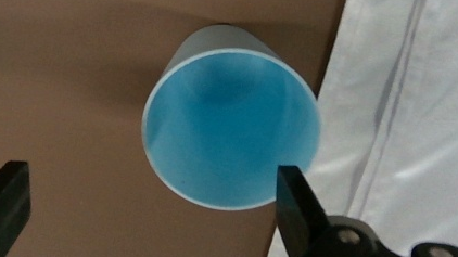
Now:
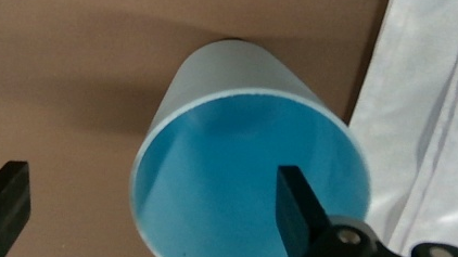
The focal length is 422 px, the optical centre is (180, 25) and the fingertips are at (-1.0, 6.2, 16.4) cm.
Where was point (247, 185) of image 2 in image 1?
[234, 140]
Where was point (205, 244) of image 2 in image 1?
[198, 175]
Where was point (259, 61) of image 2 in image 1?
[244, 42]
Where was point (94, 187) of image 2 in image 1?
[107, 149]
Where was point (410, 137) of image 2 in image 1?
[369, 105]
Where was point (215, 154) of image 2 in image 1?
[208, 118]
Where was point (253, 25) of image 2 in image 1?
[239, 13]
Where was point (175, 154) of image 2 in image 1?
[176, 114]
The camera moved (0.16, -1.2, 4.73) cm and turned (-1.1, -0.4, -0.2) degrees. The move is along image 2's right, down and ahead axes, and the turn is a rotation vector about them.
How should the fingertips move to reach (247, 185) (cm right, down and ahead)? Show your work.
Same point in image 1: (234, 140)
Lens distortion: small
With the camera's turn undone = (234, 140) rotated by (1.1, 0.4, 0.2) degrees = (236, 132)
Shift in y = 132 − 185 = -53 px
Pixels from centre = 132 − 25 = 107 px
Depth = (focal length × move down − pixels from centre × move ahead) / shift = (422 × (-1.2) − 107 × 4.73) / (-53) = (-506.4 − 506.11) / (-53) = -1012.51 / (-53) = 19.1 cm
Right of the camera = (x − centre x) × depth / focal length = (247 − 180) × 19.1 / 422 = 3.0 cm
Down from the camera = (y − centre y) × depth / focal length = (185 − 25) × 19.1 / 422 = 7.2 cm
Offset = (right, down, depth) − fingertips = (3.0, 7.2, 19.1) − (-1.0, 6.2, 16.4) = (4.0, 1.0, 2.7) cm
Between the fingers? no
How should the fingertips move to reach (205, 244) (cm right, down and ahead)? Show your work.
Same point in image 1: (198, 175)
Lens distortion: small
With the camera's turn undone = (198, 175) rotated by (1.1, 0.4, 0.2) degrees = (200, 166)
Shift in y = 166 − 244 = -78 px
Pixels from centre = 166 − 25 = 141 px
Depth = (focal length × move down − pixels from centre × move ahead) / shift = (422 × (-1.2) − 141 × 4.73) / (-78) = (-506.4 − 666.93) / (-78) = -1173.33 / (-78) = 15.0 cm
Right of the camera = (x − centre x) × depth / focal length = (205 − 180) × 15.0 / 422 = 0.9 cm
Down from the camera = (y − centre y) × depth / focal length = (244 − 25) × 15.0 / 422 = 7.8 cm
Offset = (right, down, depth) − fingertips = (0.9, 7.8, 15.0) − (-1.0, 6.2, 16.4) = (1.9, 1.6, -1.4) cm
Between the fingers? maybe
